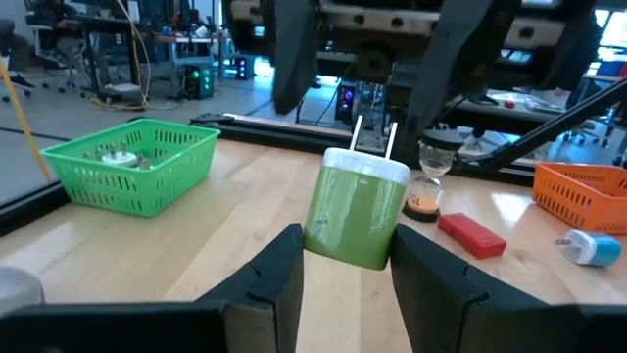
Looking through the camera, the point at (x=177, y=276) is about 245 mm away.
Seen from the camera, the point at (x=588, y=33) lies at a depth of 138 mm.
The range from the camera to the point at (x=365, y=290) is 253 mm.
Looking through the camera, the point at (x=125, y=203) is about 301 mm away.
